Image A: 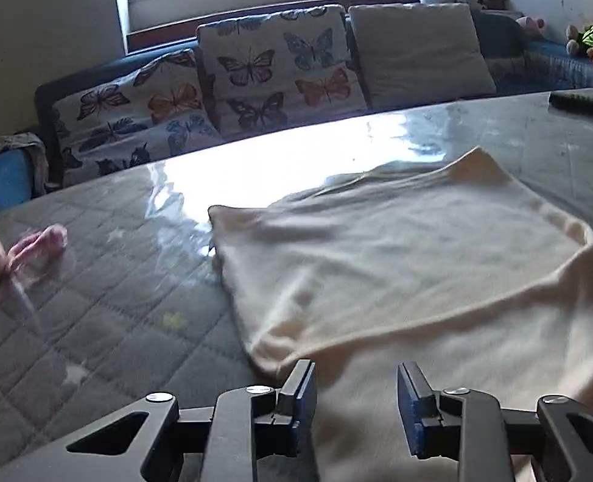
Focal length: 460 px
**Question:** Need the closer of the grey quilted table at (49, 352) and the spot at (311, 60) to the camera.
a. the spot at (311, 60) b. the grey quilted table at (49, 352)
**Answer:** b. the grey quilted table at (49, 352)

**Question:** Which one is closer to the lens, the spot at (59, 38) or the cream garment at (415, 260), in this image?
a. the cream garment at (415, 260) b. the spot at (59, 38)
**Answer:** a. the cream garment at (415, 260)

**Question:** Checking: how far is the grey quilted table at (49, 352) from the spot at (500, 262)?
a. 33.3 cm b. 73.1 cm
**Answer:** a. 33.3 cm

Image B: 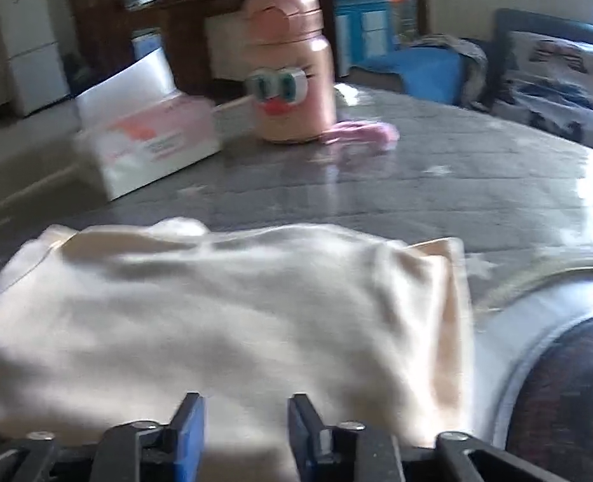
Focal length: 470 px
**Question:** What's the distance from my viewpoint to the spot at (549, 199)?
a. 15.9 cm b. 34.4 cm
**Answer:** b. 34.4 cm

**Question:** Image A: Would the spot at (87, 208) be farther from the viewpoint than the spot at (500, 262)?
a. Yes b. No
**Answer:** a. Yes

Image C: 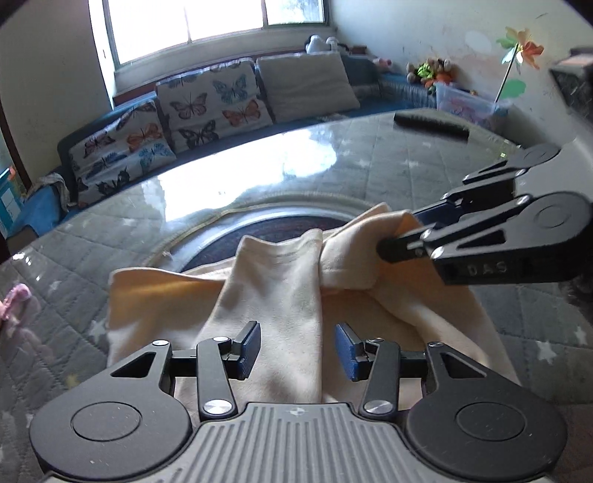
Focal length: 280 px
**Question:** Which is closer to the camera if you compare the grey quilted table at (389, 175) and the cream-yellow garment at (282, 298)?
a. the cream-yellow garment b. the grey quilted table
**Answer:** a. the cream-yellow garment

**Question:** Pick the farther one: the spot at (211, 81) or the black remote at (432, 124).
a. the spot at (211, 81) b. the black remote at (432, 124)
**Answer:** a. the spot at (211, 81)

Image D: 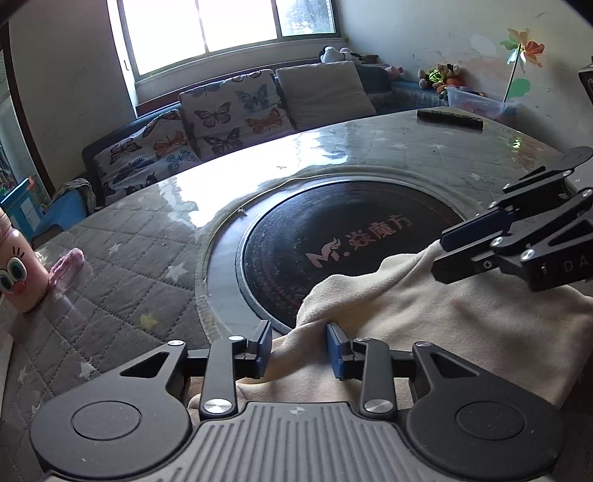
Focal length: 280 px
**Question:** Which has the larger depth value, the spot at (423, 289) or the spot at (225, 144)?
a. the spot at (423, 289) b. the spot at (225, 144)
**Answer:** b. the spot at (225, 144)

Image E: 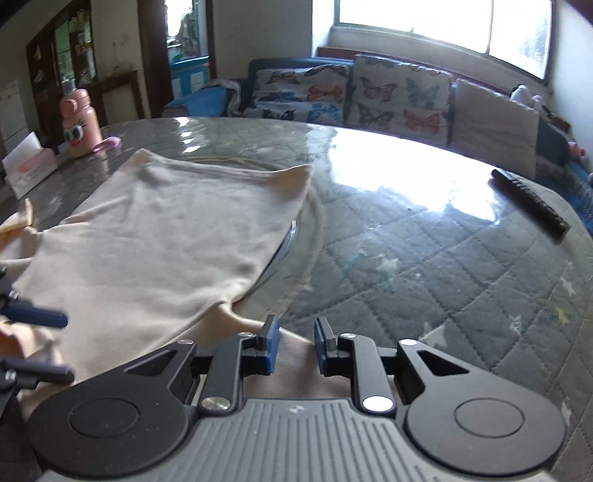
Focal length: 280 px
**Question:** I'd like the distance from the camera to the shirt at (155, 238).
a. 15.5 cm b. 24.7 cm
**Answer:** b. 24.7 cm

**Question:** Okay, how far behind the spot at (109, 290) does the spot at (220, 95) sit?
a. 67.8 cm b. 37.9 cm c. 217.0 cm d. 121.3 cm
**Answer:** d. 121.3 cm

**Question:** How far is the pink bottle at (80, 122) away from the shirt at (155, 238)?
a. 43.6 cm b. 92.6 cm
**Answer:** a. 43.6 cm

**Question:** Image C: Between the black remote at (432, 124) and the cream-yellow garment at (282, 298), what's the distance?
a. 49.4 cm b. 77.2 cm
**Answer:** a. 49.4 cm

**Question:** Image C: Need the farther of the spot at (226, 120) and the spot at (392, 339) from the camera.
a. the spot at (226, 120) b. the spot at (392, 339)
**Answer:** a. the spot at (226, 120)

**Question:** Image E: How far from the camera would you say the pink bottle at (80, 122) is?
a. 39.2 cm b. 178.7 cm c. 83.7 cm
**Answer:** a. 39.2 cm

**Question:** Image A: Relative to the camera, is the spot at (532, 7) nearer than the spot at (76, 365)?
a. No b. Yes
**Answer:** a. No

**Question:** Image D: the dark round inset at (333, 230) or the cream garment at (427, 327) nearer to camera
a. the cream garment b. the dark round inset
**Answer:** a. the cream garment

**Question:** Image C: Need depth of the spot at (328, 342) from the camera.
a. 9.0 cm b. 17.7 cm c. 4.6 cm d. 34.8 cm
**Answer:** b. 17.7 cm

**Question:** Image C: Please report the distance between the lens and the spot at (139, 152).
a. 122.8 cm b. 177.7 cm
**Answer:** a. 122.8 cm

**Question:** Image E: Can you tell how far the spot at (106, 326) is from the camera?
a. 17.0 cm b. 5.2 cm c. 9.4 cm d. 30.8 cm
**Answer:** a. 17.0 cm

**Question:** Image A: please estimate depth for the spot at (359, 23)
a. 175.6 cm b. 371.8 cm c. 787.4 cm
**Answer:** a. 175.6 cm

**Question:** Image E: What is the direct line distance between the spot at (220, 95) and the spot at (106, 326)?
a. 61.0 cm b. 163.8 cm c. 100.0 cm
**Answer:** b. 163.8 cm

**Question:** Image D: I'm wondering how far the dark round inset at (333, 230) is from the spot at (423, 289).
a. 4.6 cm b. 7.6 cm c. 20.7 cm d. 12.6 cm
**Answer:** d. 12.6 cm

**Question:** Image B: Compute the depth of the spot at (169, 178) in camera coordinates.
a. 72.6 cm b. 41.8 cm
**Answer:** b. 41.8 cm

